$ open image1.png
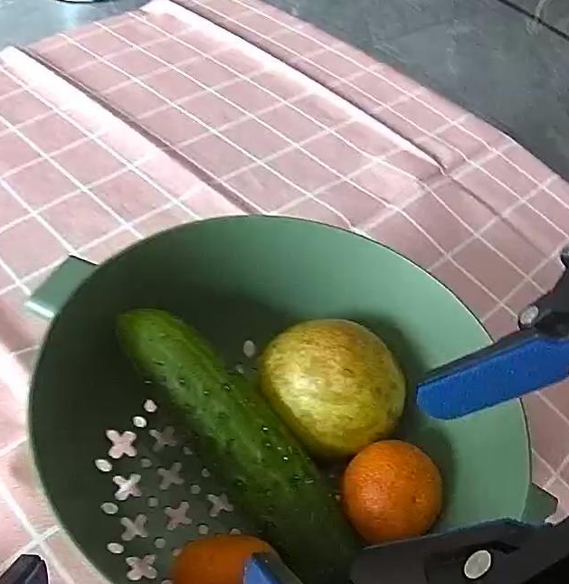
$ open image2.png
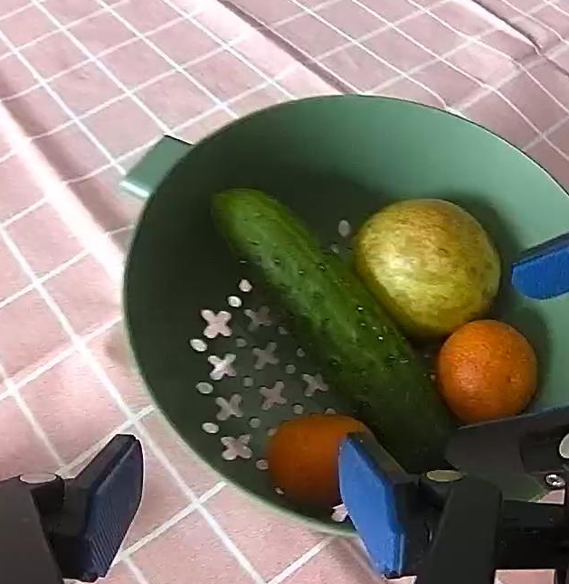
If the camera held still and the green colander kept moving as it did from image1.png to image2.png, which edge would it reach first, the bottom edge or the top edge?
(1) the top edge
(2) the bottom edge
(1)
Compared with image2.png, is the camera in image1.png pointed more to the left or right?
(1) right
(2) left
(1)
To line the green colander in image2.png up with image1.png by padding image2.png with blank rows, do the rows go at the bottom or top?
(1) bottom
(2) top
(2)
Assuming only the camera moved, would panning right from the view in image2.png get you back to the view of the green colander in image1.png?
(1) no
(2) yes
(2)
